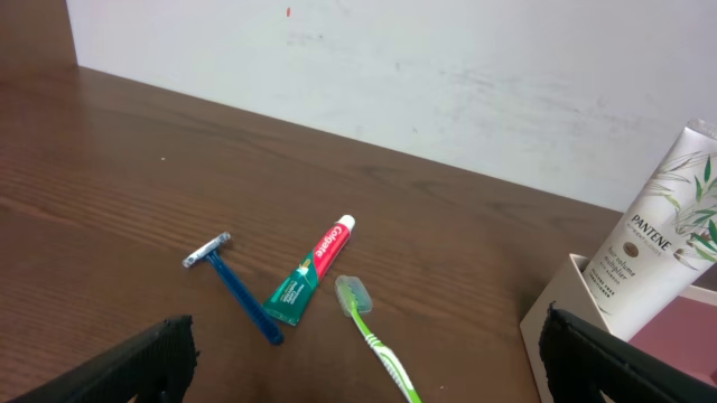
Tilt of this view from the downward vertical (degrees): 58 degrees
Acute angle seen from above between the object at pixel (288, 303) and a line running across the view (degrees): 64 degrees
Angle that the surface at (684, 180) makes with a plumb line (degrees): 12 degrees
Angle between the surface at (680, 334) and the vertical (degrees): 3 degrees
